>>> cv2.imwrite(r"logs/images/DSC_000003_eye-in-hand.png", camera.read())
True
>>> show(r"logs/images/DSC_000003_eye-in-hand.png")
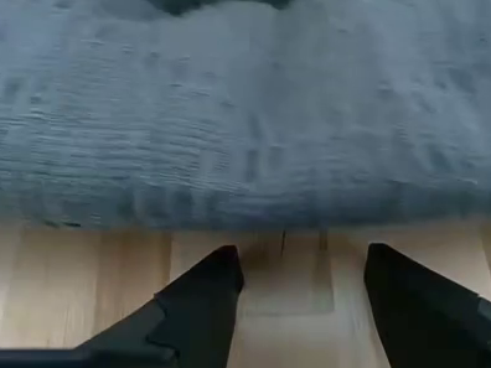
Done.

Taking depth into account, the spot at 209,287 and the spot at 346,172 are 0.040 metres apart.
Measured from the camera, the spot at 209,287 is 0.077 metres away.
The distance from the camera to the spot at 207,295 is 0.074 metres.
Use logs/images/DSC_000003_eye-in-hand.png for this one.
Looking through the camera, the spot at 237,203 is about 0.091 metres away.
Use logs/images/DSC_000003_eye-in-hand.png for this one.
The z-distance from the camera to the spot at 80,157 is 0.099 metres.
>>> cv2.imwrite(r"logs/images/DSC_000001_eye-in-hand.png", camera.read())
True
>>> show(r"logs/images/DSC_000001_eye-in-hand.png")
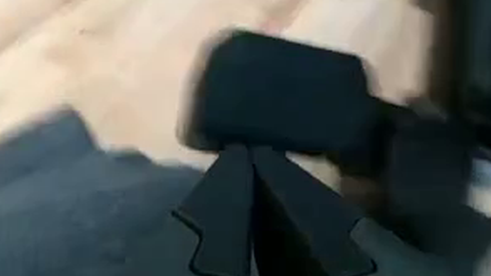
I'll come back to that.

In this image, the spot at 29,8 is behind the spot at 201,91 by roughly 0.100 metres.
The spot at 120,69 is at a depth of 0.219 metres.
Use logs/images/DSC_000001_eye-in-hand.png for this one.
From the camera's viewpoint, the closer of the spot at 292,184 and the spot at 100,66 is the spot at 292,184.
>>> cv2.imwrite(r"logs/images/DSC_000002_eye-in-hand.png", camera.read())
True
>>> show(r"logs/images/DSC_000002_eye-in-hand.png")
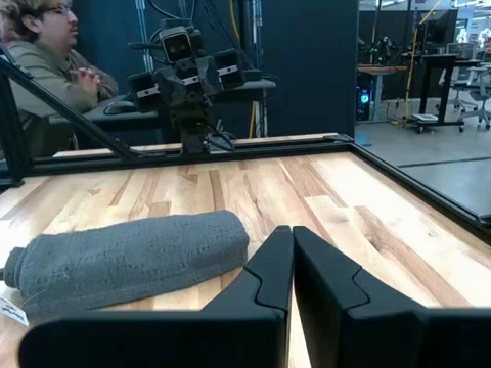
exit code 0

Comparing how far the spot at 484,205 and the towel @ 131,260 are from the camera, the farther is the spot at 484,205.
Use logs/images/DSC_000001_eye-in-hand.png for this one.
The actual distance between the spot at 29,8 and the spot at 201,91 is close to 0.139 metres.
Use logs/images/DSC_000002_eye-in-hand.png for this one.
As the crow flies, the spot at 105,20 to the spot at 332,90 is 1.769 metres.
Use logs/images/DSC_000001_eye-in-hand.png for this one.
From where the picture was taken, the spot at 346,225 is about 0.074 metres away.
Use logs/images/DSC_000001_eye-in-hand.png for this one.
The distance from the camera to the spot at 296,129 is 0.129 metres.
